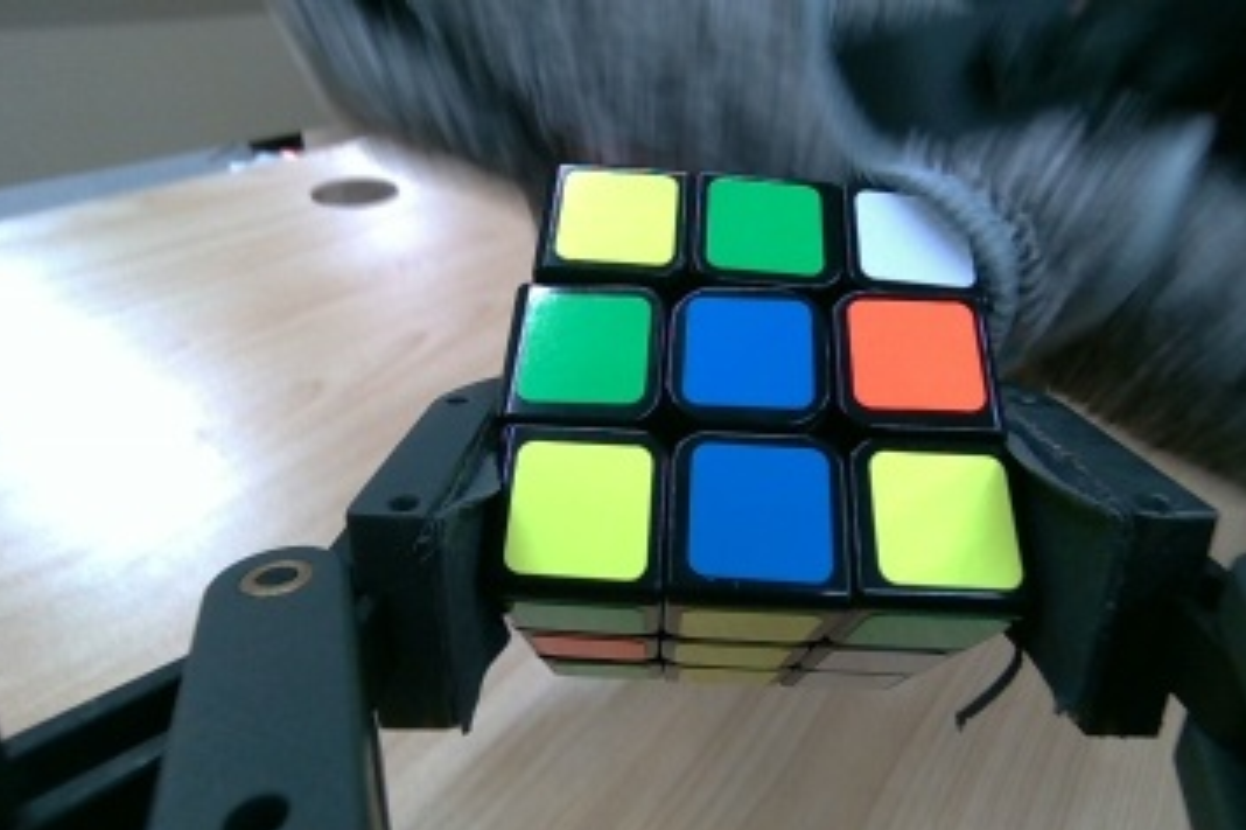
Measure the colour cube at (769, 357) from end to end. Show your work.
Actual span ~ 6.8 cm
Edges: (749, 682), (781, 178)
Apparent span = sqrt((781 - 749)**2 + (682 - 178)**2) = 505 px
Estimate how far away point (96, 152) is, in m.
1.33
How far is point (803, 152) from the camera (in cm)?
11.1
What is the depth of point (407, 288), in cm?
35.2
